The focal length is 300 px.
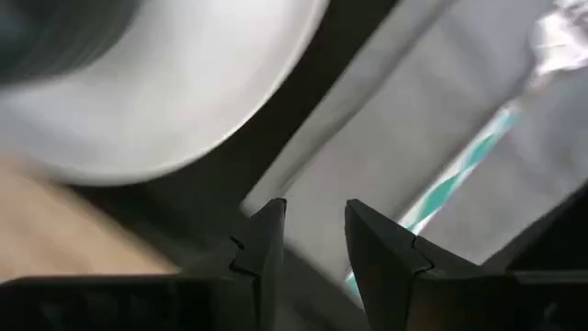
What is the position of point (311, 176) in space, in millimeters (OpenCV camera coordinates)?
(11, 8, 168)

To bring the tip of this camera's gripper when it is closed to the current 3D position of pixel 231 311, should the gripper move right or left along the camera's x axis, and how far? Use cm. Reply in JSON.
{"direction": "left", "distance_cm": 2.0}

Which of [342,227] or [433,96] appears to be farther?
[342,227]

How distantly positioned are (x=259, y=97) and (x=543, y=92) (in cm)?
13.7

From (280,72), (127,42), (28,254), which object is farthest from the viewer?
(28,254)

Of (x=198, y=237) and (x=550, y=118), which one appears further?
(x=198, y=237)

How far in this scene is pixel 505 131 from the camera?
14.9 cm

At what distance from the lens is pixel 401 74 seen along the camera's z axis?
0.150 meters

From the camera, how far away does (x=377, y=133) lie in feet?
0.516

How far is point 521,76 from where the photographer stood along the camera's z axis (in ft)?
0.468

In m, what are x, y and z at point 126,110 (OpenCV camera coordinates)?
(-0.094, -0.030, 0.170)

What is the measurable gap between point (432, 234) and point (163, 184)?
16.2 cm

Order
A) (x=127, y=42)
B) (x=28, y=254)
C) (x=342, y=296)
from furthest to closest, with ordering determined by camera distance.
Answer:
(x=28, y=254), (x=342, y=296), (x=127, y=42)

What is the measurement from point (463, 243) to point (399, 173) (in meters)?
0.052

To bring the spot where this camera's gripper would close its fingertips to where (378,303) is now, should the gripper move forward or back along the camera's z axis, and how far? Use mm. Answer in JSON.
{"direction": "back", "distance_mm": 34}

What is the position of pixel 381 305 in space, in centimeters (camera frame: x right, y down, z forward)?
(2.2, 3.5, 7.3)

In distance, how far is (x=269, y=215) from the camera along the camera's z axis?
0.090 m

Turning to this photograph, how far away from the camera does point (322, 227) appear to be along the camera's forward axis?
0.565ft

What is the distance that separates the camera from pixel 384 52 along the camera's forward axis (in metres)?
0.149

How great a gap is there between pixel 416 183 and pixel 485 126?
0.143 ft

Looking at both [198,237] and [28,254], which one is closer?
[198,237]

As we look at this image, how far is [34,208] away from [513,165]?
0.302 m

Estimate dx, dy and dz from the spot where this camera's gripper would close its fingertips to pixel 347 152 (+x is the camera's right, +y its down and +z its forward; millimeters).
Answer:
(20, -25, 53)

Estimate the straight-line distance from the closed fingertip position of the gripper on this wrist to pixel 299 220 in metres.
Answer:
0.066

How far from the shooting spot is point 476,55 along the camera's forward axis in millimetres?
144

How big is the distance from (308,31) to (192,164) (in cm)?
10.2

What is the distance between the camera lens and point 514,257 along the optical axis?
0.539 feet
